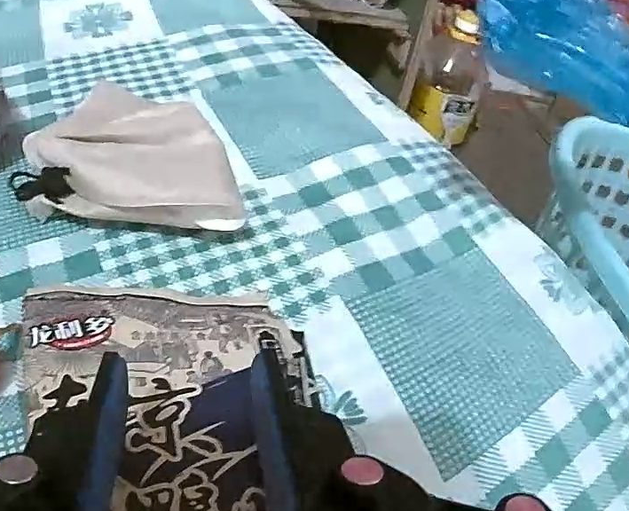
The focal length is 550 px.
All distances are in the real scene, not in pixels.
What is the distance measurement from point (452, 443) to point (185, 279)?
114 millimetres

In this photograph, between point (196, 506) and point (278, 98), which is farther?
point (278, 98)

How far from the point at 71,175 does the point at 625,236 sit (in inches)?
16.77

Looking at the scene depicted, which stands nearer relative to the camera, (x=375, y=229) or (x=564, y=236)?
(x=375, y=229)

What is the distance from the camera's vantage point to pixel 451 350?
0.21m

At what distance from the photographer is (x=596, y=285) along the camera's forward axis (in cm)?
24.1

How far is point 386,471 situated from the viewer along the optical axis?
82 mm

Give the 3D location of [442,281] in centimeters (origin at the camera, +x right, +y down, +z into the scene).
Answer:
(5.5, 1.1, 23.0)

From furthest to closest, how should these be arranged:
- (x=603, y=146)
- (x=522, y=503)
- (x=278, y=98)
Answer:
(x=603, y=146) → (x=278, y=98) → (x=522, y=503)

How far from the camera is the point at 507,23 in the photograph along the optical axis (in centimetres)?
17.0

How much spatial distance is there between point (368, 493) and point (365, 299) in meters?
0.14

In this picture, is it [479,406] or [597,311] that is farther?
[597,311]

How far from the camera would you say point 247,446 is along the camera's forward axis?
143 mm

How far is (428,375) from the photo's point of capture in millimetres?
196

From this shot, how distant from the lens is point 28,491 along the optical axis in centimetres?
6.6

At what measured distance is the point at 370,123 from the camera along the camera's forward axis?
296 millimetres

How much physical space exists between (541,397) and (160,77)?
0.26 m

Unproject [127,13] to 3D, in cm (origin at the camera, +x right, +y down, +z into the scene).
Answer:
(-12.5, -17.1, 34.1)

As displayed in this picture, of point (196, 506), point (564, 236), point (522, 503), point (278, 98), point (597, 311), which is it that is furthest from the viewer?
point (278, 98)

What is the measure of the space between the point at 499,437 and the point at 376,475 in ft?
0.41

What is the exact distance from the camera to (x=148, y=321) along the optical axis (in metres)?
0.17

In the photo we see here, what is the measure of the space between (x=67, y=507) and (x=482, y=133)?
1.44 metres

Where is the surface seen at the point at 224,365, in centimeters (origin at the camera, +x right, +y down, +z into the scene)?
(-2.6, 3.3, 16.3)
